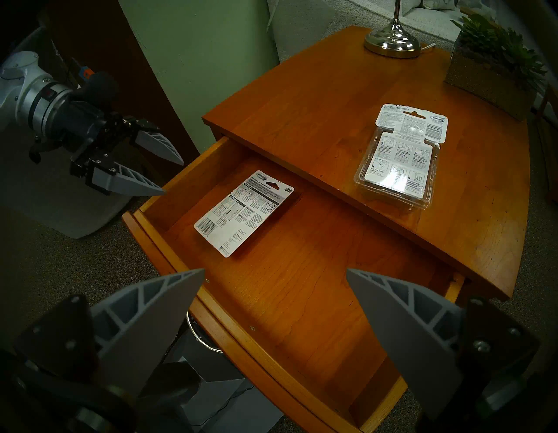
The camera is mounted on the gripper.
The surface at (480,259) appears at a camera distance of 0.202 metres.
Of the surface at (308,194) and the surface at (296,399), the one farther from the camera is the surface at (308,194).
Taking depth into account, the surface at (111,219) and the surface at (296,399) are 1.291 metres apart.
Between the surface at (111,219) and the surface at (150,388), the nearer to the camera turns out to be the surface at (150,388).
